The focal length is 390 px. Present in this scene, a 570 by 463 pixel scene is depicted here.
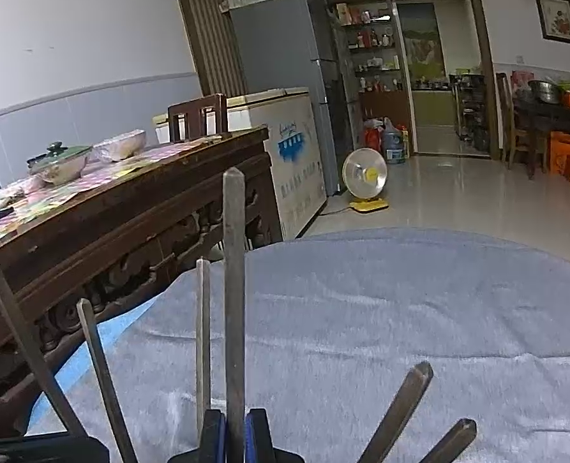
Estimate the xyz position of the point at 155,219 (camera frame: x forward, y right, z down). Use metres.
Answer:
(0.676, -0.228, -0.027)

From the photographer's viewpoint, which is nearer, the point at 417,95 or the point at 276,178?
the point at 276,178

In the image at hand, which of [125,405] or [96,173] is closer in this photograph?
[125,405]

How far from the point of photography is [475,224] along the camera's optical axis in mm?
2418

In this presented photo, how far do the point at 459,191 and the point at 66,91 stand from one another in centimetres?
291.4

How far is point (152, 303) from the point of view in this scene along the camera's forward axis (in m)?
0.61

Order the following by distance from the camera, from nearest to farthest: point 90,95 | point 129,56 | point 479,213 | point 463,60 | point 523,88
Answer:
1. point 90,95
2. point 129,56
3. point 479,213
4. point 523,88
5. point 463,60

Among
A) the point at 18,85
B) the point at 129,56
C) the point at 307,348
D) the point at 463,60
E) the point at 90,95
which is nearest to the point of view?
the point at 307,348

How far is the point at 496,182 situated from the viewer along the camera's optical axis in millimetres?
3315

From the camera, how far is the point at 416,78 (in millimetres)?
4494

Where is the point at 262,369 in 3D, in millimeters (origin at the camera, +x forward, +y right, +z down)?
(422, -24, 155)

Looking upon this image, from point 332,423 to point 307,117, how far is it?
252.5 cm

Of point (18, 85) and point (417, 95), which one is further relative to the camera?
point (417, 95)

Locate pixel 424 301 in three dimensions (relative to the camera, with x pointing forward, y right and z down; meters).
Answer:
(0.509, 0.193, 0.088)

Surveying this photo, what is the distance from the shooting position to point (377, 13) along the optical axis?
412.1cm

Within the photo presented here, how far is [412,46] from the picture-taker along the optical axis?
169.71 inches

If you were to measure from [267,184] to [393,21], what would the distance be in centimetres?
408.4

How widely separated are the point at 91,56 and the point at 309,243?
1669mm

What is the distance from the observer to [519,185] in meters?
3.21

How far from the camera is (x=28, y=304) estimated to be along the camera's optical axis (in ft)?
1.44

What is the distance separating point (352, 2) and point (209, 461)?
4969mm

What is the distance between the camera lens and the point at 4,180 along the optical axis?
1271 mm

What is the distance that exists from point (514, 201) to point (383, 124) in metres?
1.84
